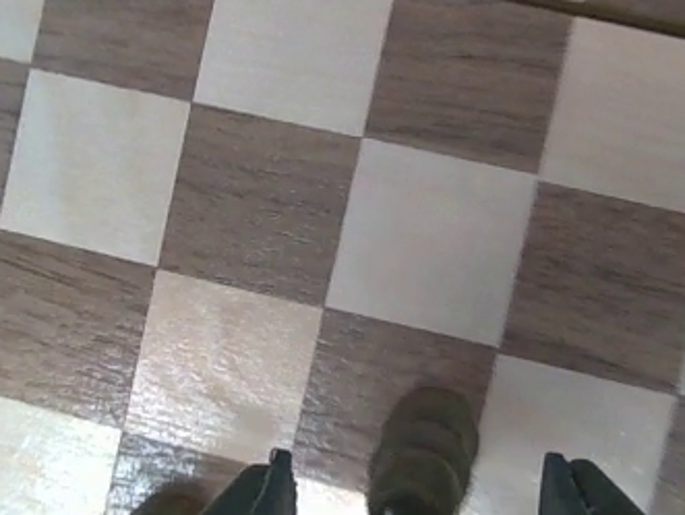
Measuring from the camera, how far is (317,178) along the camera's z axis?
0.140m

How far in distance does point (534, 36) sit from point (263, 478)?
8.7cm

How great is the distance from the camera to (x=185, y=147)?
14.4cm

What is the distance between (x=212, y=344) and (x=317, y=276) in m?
0.022

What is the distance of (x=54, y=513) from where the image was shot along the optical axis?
151 millimetres

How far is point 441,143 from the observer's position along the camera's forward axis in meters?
0.137

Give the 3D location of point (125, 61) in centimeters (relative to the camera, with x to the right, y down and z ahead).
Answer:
(-3.8, -3.5, 14.5)

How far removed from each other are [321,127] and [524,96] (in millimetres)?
35

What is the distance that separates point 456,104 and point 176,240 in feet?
0.178

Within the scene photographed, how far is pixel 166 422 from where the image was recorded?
14.7cm

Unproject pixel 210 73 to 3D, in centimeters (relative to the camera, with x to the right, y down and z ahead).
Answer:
(-2.3, -3.2, 14.2)

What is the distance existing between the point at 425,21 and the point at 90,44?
6.0 cm

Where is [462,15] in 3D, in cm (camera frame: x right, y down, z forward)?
(2.0, -4.1, 13.5)

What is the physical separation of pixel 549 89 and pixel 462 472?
0.066 meters

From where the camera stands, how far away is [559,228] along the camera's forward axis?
5.29 inches

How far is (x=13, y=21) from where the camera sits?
0.484 ft

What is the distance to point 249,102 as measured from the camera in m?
0.142

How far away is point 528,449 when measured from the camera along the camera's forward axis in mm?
137
